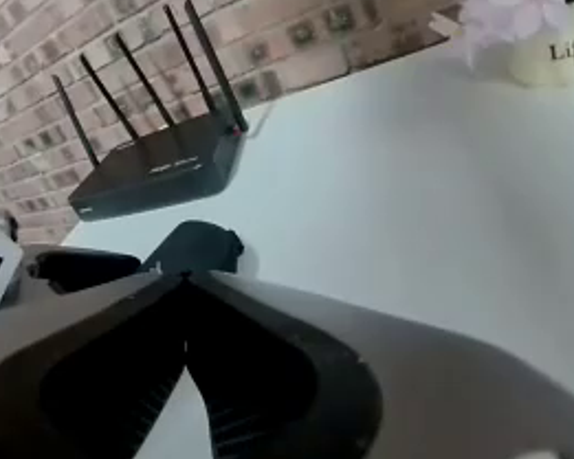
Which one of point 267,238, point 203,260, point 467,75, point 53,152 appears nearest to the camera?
point 203,260

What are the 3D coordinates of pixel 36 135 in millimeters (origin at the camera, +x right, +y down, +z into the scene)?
(-619, -201, 651)

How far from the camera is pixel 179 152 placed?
1.302 feet

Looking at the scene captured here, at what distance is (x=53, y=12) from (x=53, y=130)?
300mm

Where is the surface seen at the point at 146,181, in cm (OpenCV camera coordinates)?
(-16.8, -5.2, 37.8)

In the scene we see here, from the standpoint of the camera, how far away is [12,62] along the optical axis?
1.679ft

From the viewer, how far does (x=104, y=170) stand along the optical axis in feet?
1.49

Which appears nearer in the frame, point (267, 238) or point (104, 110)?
point (267, 238)

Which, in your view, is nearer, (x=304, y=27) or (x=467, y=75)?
(x=467, y=75)

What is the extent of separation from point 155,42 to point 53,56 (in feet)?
0.83

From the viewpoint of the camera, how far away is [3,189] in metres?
0.82

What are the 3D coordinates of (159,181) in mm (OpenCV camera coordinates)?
(-149, -52, 375)

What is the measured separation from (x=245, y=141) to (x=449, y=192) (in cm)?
28.3

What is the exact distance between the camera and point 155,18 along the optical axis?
0.45 metres

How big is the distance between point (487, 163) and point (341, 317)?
0.804 ft

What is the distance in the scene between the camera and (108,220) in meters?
0.42

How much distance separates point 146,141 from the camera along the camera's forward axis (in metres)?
0.48

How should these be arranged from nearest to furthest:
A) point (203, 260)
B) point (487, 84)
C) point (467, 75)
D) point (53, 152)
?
point (203, 260)
point (487, 84)
point (467, 75)
point (53, 152)

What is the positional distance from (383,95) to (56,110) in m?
0.68

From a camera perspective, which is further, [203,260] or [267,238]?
[267,238]

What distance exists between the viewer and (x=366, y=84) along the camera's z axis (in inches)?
17.88

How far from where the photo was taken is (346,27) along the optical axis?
45.2 cm

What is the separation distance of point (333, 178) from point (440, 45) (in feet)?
1.01
